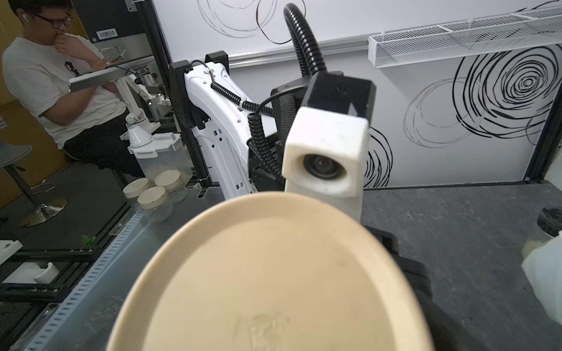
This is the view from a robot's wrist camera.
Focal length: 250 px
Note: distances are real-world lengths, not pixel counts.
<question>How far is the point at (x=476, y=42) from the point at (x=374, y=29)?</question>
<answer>I'd say 219 millimetres.</answer>
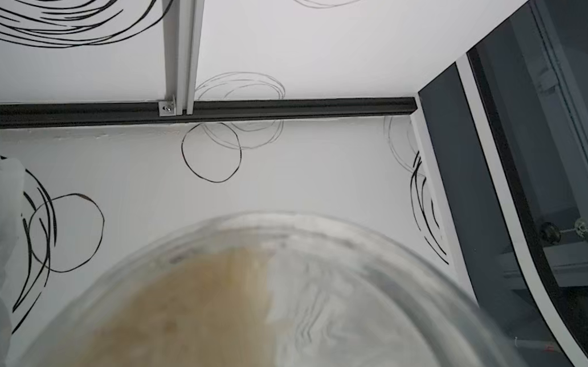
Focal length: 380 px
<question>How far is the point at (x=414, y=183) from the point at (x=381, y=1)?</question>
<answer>I'd say 417 millimetres.</answer>
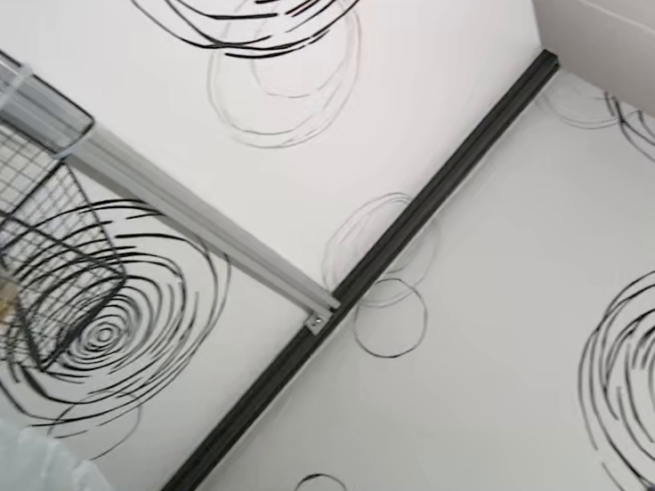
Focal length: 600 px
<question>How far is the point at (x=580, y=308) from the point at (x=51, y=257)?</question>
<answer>I'd say 652 millimetres.</answer>
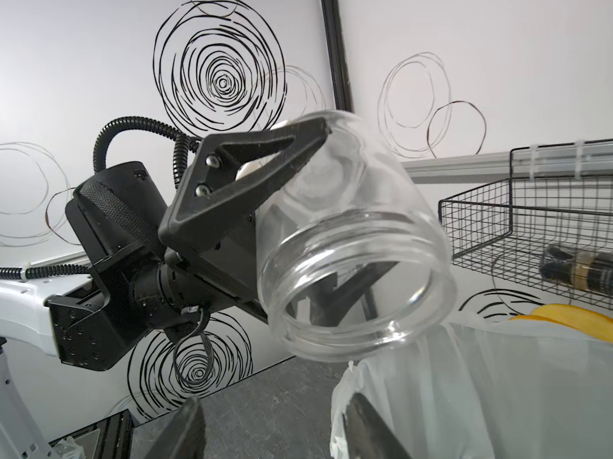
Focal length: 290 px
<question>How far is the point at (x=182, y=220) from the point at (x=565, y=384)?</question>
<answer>I'd say 367 millimetres.</answer>
